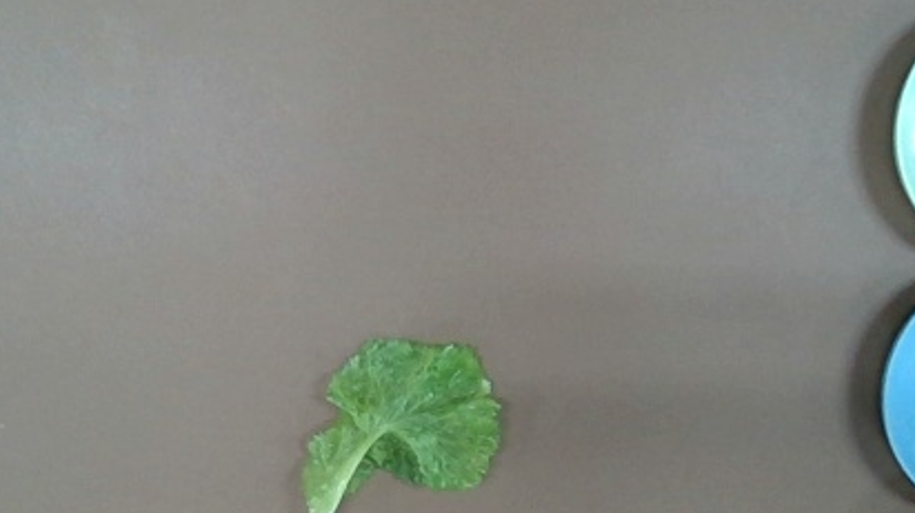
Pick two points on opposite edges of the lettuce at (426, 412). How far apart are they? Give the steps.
Physical size ≈ 14.6 cm
Endpoints: (308, 449), (492, 392)
Size in pixels = √((492 − 308)² + (449 − 392)²) = 193 px
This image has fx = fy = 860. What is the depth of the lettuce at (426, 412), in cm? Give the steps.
Distance = focal length × physical size / size in pixels = 860 × 14.6 / 193 = 65.1 cm
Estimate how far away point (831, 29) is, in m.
0.640
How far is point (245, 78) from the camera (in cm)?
62.3
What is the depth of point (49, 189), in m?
0.625
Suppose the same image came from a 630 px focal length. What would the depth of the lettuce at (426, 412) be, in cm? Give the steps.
Distance = focal length × physical size / size in pixels = 630 × 14.6 / 193 = 47.7 cm
